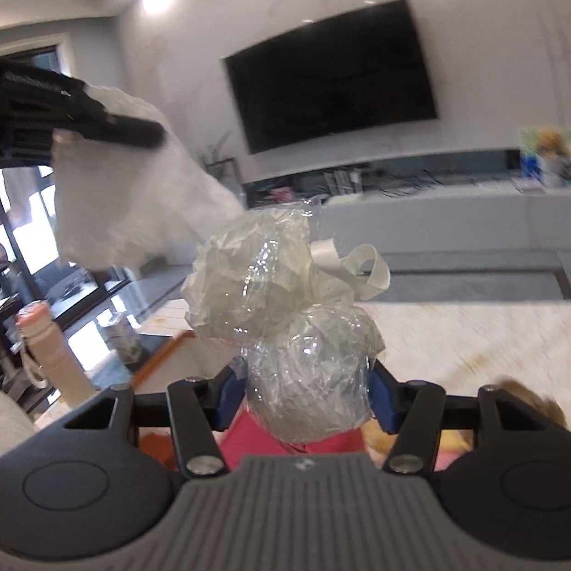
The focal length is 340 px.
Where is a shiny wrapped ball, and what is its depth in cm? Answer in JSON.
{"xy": [307, 388], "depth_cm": 11.1}
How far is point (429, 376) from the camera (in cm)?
47.3
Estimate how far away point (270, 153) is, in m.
2.14
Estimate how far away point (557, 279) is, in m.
1.21
